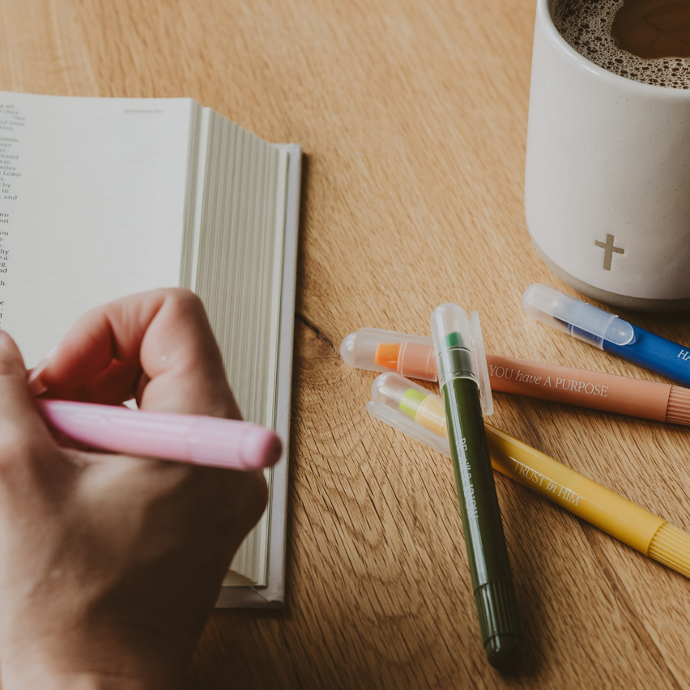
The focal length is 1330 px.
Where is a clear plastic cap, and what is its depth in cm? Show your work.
Location: (576, 317)
Edge pixels: (522, 296), (632, 340)
Size in pixels = sqrt((632 - 522)^2 + (340 - 296)^2) = 118 px
Actual size ≈ 4.1 cm
Depth = focal length * actual size / size in pixels = 1330 * 4.1 / 118 = 46.2 cm
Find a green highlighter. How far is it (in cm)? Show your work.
Location: (476, 479)
Edge pixels: (449, 303), (504, 670)
Size in pixels = sqrt((504 - 449)^2 + (670 - 303)^2) = 371 px
Actual size ≈ 11.2 cm
Depth = focal length * actual size / size in pixels = 1330 * 11.2 / 371 = 40.2 cm
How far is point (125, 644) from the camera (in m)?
0.350
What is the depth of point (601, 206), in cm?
42.6
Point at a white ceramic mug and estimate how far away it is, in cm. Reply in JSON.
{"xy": [680, 163], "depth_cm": 40.5}
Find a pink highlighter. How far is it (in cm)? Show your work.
Location: (164, 435)
Edge pixels: (44, 416), (282, 453)
Size in pixels = sqrt((282 - 44)^2 + (453 - 416)^2) = 241 px
Actual size ≈ 6.4 cm
Depth = focal length * actual size / size in pixels = 1330 * 6.4 / 241 = 35.3 cm
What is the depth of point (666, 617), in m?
0.393
